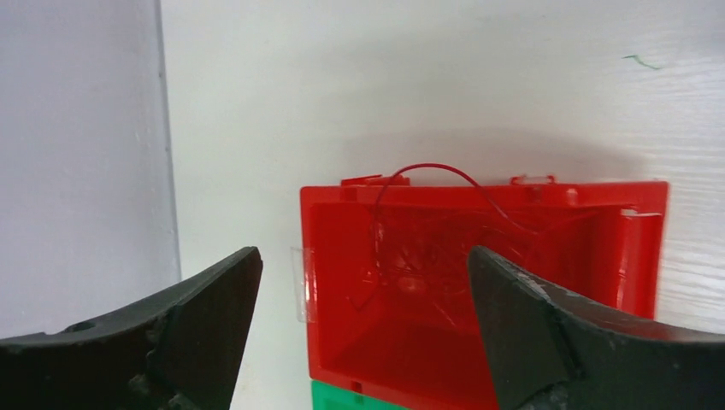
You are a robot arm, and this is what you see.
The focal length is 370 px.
<question>Work out which of pixel (x=438, y=67) and pixel (x=91, y=302) is closer to the camera. Reply in plain English.</question>
<answer>For pixel (x=438, y=67) versus pixel (x=91, y=302), closer to the camera is pixel (x=438, y=67).</answer>
<question>Find which of pixel (x=397, y=282) and pixel (x=196, y=200) lies farther from the camera. Reply in plain English.</question>
<answer>Between pixel (x=397, y=282) and pixel (x=196, y=200), the more distant from the lens is pixel (x=196, y=200).</answer>
<question>please estimate depth for pixel (x=250, y=127)
Use millimeters. Reply in plain English.</question>
<answer>The scene depth at pixel (x=250, y=127) is 325 millimeters.</answer>
<question>Which one is farther, camera-wise: pixel (x=350, y=225) or pixel (x=457, y=383)? Reply in plain English.</question>
<answer>Between pixel (x=350, y=225) and pixel (x=457, y=383), the object deeper in the scene is pixel (x=350, y=225).</answer>
